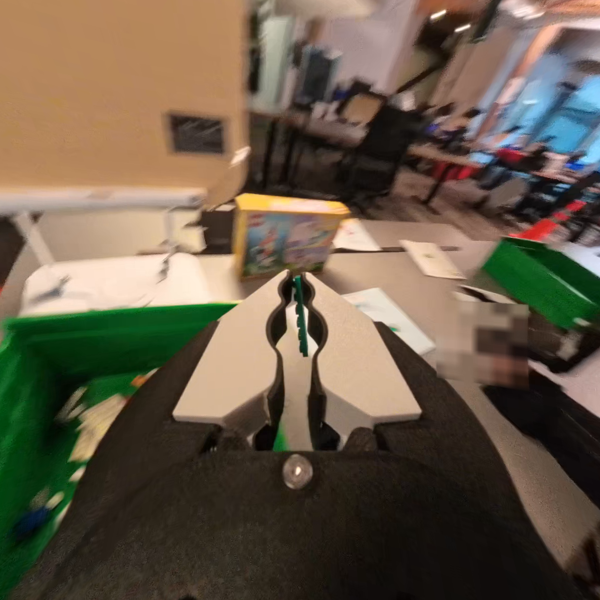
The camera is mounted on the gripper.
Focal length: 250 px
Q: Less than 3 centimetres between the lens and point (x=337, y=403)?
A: No
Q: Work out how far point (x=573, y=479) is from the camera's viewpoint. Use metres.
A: 0.349 metres
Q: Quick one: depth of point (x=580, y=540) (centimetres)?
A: 29.7 centimetres
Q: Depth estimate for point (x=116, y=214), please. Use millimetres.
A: 522 millimetres
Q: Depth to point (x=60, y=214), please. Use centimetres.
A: 47.9 centimetres
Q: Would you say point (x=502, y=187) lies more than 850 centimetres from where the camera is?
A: No
